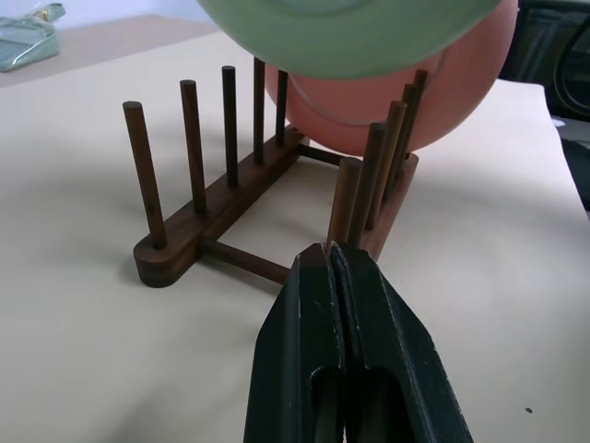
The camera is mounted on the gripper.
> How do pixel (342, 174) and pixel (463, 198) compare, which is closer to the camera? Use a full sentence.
Between pixel (342, 174) and pixel (463, 198), the lens is nearest to pixel (342, 174).
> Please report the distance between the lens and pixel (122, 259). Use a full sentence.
The camera is separated from pixel (122, 259) by 20.4 cm.
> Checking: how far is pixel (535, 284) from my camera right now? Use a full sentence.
The depth at pixel (535, 284) is 21.9 cm.
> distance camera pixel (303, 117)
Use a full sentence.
The distance from the camera to pixel (303, 117) is 29.5 cm.
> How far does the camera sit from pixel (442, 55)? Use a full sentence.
Looking through the camera, pixel (442, 55) is about 22.4 cm away.
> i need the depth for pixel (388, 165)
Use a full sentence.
Pixel (388, 165) has a depth from the camera of 19.6 cm.
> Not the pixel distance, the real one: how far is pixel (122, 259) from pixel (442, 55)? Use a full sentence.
Going straight from pixel (122, 259) to pixel (442, 55) covers 22.8 cm.
